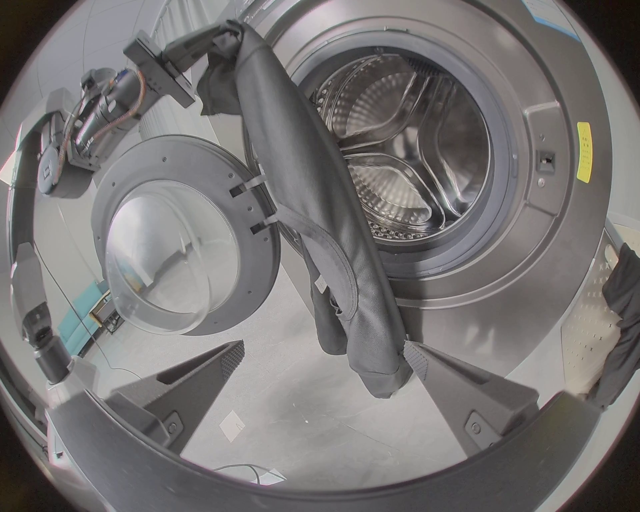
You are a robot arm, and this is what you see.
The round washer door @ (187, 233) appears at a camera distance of 0.283 metres.
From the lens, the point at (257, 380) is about 0.491 metres away.
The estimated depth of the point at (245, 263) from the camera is 0.338 metres.
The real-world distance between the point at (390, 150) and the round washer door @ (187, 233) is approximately 0.508 metres.
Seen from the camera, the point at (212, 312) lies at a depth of 0.356 metres.
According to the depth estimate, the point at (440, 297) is 0.233 metres from the camera.
